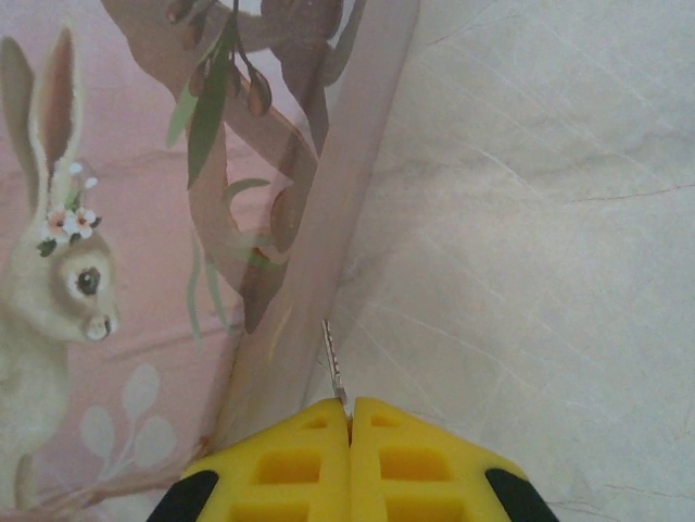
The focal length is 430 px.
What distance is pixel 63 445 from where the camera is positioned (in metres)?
0.08

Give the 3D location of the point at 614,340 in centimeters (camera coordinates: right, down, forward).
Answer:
(8.6, 2.5, 13.4)

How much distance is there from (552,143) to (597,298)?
5.3 cm

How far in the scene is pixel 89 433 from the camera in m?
0.07

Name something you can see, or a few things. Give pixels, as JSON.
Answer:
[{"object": "key", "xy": [335, 364]}]

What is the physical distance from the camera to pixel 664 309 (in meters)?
0.13

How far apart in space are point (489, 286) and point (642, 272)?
0.154ft

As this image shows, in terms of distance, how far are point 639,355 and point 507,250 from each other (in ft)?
0.17

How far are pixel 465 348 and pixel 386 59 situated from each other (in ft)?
0.34

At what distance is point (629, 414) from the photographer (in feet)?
0.43

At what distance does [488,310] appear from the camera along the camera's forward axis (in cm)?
14.1

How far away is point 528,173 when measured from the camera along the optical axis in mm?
141

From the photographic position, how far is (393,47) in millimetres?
150

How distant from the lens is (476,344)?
0.14 m

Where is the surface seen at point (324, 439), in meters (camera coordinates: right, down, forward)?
(-0.003, 0.030, 0.073)
